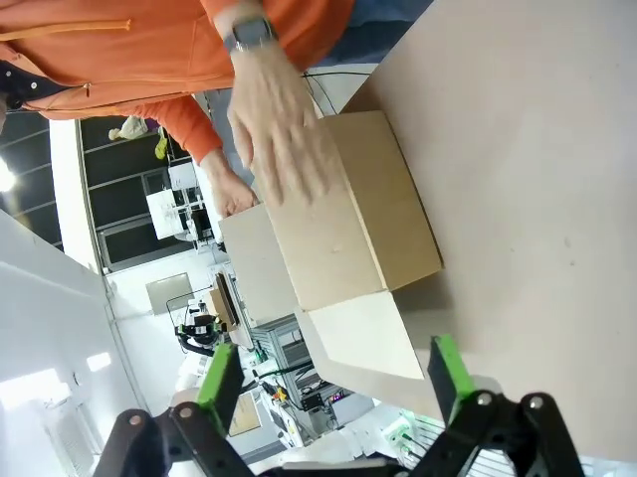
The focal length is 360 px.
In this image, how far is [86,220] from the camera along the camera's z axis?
520.2 centimetres

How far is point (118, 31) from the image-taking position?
1.337 ft

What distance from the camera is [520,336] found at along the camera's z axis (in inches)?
15.45

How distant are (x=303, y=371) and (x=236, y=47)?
238.1cm

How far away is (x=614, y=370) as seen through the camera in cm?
27.3

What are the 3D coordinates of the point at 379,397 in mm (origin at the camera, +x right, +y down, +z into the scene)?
(142, 352, 796)

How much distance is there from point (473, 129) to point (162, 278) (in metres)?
5.747

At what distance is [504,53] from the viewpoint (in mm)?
300

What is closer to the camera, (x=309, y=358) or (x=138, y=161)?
(x=309, y=358)

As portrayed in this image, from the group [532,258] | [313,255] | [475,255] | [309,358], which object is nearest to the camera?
[532,258]

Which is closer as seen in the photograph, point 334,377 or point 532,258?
point 532,258

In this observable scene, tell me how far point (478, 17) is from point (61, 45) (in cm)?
56.7

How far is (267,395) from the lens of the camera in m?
2.732

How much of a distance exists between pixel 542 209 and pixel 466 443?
0.325 metres

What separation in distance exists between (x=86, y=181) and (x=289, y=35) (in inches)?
250.77

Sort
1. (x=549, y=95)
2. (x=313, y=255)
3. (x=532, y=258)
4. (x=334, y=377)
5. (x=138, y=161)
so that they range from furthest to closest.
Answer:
(x=138, y=161) > (x=334, y=377) > (x=313, y=255) > (x=532, y=258) > (x=549, y=95)

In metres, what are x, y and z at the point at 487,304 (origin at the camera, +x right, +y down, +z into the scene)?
(0.218, 0.074, 0.432)

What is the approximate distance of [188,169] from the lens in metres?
4.413

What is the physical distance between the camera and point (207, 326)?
97.9 centimetres

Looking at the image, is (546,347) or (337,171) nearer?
(546,347)

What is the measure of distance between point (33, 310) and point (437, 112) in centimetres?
362.4

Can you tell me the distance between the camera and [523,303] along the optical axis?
378 mm

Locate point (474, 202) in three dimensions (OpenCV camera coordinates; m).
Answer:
(0.187, -0.055, 0.408)
